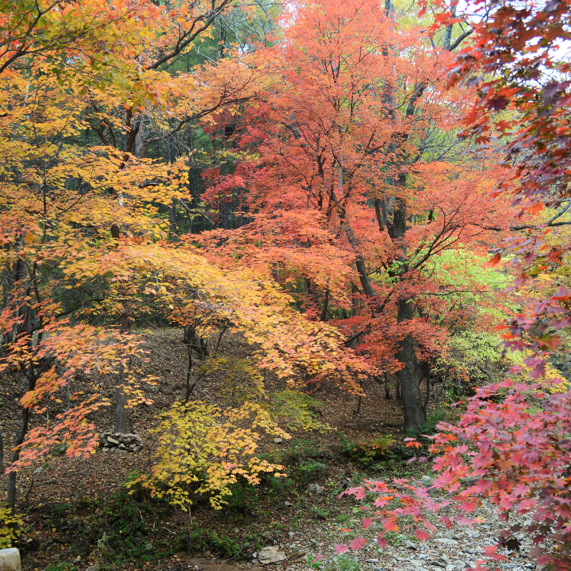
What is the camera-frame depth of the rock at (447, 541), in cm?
613.7
